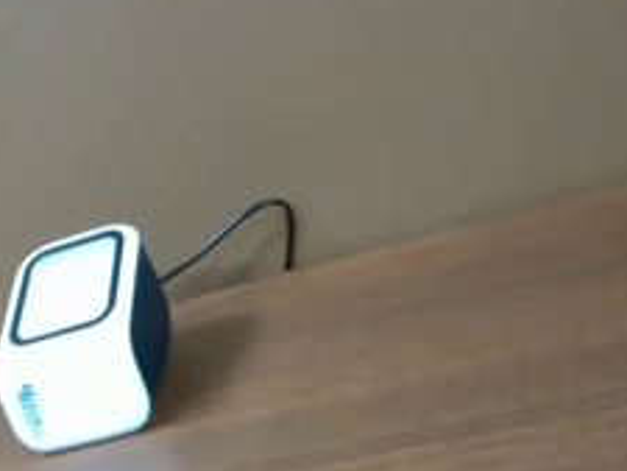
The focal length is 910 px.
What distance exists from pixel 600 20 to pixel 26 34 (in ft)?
1.213

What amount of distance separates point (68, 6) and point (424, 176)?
0.859 ft

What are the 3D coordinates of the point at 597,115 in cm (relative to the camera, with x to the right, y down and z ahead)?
(18.3, -7.7, 59.5)

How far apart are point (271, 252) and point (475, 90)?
0.182 metres

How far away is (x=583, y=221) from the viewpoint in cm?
56.9

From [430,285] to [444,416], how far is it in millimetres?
138

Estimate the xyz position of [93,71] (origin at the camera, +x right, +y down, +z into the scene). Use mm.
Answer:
(-149, -110, 610)

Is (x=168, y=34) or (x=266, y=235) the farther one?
(x=266, y=235)

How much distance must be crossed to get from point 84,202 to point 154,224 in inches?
2.08

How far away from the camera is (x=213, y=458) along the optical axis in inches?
18.43

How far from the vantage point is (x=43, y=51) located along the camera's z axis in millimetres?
607

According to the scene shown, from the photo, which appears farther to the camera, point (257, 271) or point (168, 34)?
point (257, 271)

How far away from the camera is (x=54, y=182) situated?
2.125 feet

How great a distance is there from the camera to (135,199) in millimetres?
648

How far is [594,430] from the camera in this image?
389 millimetres

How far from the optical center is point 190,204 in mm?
647

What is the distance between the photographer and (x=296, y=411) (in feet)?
1.587

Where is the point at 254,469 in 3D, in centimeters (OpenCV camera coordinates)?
(-2.9, 11.7, 44.5)

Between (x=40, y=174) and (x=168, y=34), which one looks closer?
(x=168, y=34)

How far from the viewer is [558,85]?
0.590 m

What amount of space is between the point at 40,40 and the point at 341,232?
243 mm
